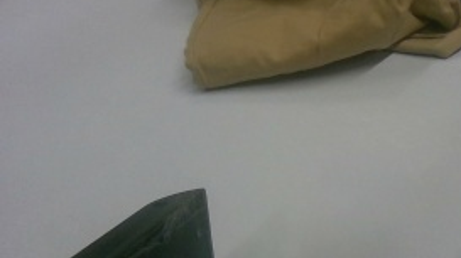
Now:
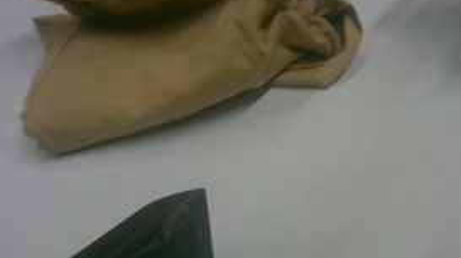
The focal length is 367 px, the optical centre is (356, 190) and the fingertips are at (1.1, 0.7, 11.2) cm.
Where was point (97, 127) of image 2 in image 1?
[242, 66]
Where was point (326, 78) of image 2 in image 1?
[447, 49]
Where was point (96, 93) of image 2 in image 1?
[245, 37]
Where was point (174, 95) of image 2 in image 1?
[313, 43]
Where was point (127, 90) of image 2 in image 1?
[270, 36]
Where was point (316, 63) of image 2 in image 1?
[437, 34]
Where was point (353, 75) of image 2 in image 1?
out of view
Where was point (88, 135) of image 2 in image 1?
[235, 74]
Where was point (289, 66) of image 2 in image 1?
[412, 34]
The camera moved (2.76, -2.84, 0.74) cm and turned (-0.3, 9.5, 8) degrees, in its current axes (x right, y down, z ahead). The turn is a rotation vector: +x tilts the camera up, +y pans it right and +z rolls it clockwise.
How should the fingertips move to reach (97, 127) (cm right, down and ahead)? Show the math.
Match in image 1: (242, 66)
Lens distortion: small
Corrected for the turn = (242, 66) rotated by (0.3, -9.5, -8) degrees = (153, 77)
Shift in x = 153 - 97 = 56 px
Pixels from centre = 153 - 356 = -203 px
Depth = (focal length * move right - pixels from centre * move ahead) / shift = (367 * 2.76 - (-203) * 0.74) / 56 = (1012.92 - (-150.22)) / 56 = 1163.14 / 56 = 20.8 cm
Right of the camera ~ -14.9 cm
Down from the camera ~ -3.6 cm
From the fingertips = (right, down, depth) - fingertips = (-14.9, -3.6, 20.8) - (1.1, 0.7, 11.2) = (-16.0, -4.3, 9.6) cm
Between the fingers? no
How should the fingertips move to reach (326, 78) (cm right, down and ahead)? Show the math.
Match in image 1: (447, 49)
Lens distortion: small
Corrected for the turn = (447, 49) rotated by (0.3, -9.5, -8) degrees = (365, 43)
Shift in x = 365 - 326 = 39 px
Pixels from centre = 365 - 356 = 9 px
Depth = (focal length * move right - pixels from centre * move ahead) / shift = (367 * 2.76 - 9 * 0.74) / 39 = (1012.92 - 6.66) / 39 = 1006.26 / 39 = 25.8 cm
Right of the camera = (x - centre x) * depth / focal length = (326 - 356) * 25.8 / 367 = -2.1 cm
Down from the camera = (y - centre y) * depth / focal length = (78 - 190) * 25.8 / 367 = -7.9 cm
From the fingertips = (right, down, depth) - fingertips = (-2.1, -7.9, 25.8) - (1.1, 0.7, 11.2) = (-3.2, -8.6, 14.6) cm
Between the fingers? no
